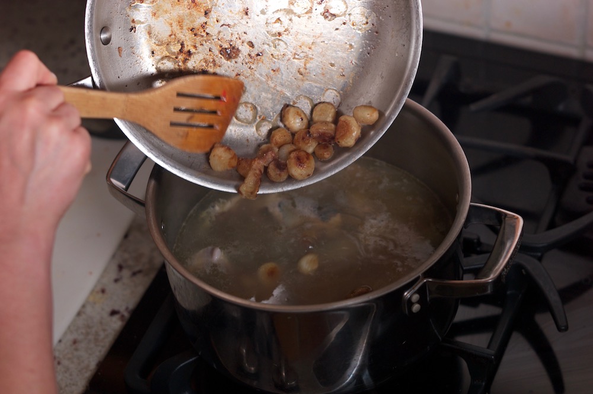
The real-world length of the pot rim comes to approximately 23.3 centimetres.
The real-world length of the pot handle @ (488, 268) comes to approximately 11.4 centimetres.
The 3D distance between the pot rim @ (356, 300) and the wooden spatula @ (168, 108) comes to 22.0 centimetres.
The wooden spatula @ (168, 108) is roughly 5.1 centimetres across.
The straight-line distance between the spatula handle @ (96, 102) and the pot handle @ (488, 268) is 32.6 centimetres.
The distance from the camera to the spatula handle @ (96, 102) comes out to 66.7 centimetres.
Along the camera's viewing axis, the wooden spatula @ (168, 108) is 72.7 centimetres out.
